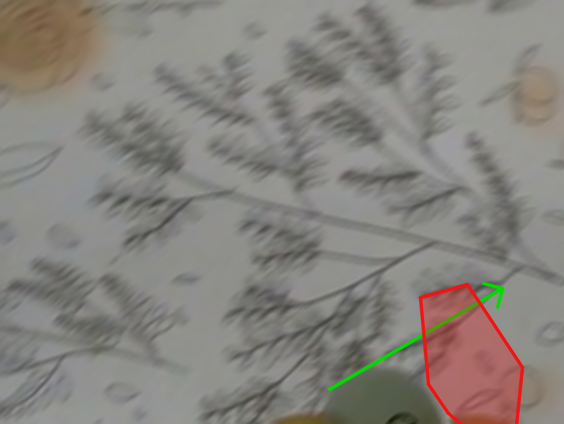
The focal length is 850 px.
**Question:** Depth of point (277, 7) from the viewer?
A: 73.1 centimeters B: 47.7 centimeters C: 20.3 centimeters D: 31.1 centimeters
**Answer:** C: 20.3 centimeters

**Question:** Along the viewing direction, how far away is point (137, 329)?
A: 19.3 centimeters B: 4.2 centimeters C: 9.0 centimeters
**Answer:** A: 19.3 centimeters

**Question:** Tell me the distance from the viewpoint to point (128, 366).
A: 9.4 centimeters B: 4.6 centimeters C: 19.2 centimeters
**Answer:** C: 19.2 centimeters

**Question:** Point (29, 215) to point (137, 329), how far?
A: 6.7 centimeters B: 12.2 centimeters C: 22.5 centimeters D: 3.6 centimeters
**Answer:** D: 3.6 centimeters

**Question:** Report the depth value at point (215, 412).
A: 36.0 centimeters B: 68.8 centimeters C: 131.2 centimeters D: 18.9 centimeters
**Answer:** D: 18.9 centimeters

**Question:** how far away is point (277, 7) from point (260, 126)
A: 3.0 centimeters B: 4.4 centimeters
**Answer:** A: 3.0 centimeters

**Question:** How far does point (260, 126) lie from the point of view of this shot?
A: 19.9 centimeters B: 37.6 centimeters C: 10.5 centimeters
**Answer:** A: 19.9 centimeters

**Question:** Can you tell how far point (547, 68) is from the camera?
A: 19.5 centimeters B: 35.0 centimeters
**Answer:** A: 19.5 centimeters

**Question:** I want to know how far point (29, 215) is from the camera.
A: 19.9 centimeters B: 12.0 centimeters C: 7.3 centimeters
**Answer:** A: 19.9 centimeters

